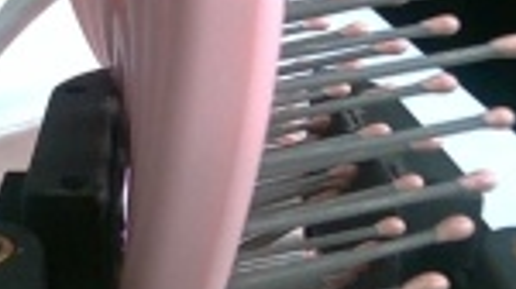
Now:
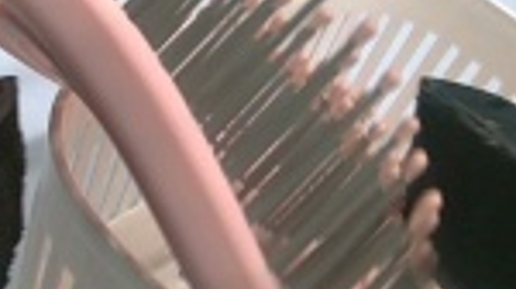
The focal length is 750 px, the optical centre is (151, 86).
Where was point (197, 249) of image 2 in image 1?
moved
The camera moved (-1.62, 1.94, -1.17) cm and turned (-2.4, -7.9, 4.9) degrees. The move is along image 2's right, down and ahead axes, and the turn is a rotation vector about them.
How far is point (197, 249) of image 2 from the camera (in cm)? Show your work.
Same point in image 1: it moved, so can't triangulate
Estimated depth ~ 7.5 cm
